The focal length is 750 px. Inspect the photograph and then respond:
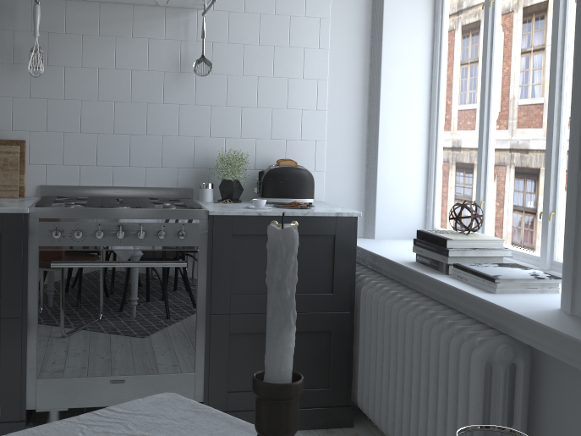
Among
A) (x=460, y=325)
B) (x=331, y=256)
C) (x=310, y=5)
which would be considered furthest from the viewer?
(x=310, y=5)

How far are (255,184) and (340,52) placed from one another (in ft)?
2.83

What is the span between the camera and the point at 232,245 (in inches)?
135

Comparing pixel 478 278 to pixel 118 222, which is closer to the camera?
pixel 478 278

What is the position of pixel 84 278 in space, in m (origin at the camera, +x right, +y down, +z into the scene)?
(-0.91, 0.27, 3.28)

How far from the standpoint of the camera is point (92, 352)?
3323mm

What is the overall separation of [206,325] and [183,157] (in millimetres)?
972

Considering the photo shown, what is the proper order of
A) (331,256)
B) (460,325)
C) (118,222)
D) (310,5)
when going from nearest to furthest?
(460,325) → (118,222) → (331,256) → (310,5)

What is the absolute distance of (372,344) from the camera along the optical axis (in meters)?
3.44

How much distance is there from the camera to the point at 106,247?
3295mm

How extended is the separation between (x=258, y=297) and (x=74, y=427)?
218cm

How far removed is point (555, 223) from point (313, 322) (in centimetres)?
118

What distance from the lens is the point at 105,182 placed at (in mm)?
3853

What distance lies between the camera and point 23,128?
3.73 meters

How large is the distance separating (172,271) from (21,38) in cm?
143

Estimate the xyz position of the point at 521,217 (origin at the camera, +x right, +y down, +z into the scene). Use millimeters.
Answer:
(1018, -5, 3347)

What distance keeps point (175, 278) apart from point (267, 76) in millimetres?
1268

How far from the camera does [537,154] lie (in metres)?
3.22

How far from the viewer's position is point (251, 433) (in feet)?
4.31

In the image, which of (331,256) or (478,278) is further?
(331,256)

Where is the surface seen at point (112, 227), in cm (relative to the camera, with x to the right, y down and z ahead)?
(-79, 4, 329)

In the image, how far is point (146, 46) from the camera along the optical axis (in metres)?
3.83
